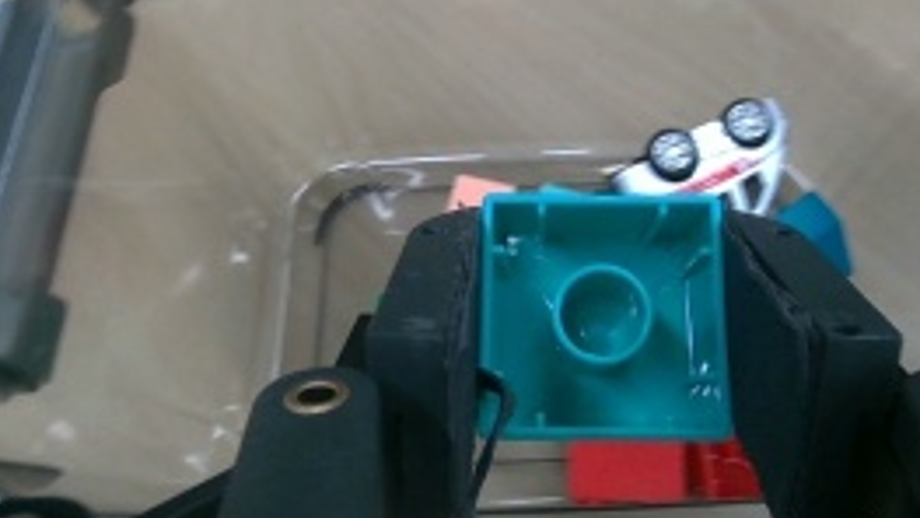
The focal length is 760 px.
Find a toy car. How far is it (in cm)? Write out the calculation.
Location: (722, 159)
Edges: (652, 138), (786, 160)
Size in pixels = √((786 − 652)² + (160 − 138)²) = 136 px
True size ≈ 4.5 cm
Distance = focal length × true size ÷ size in pixels = 760 × 4.5 ÷ 136 = 25.1 cm
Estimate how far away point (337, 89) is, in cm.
26.9
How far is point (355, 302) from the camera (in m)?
0.263
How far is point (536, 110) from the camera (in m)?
0.299
